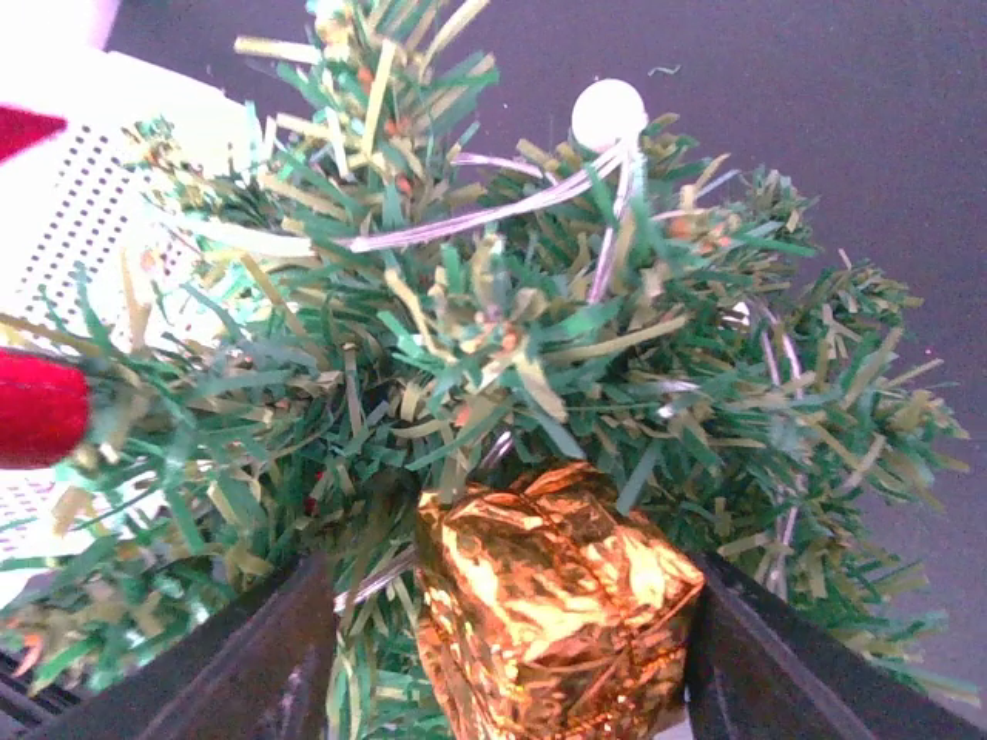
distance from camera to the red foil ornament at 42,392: 5.6 cm
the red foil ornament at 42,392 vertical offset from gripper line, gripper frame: up 4.5 cm
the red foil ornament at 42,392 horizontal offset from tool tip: left 4.4 cm
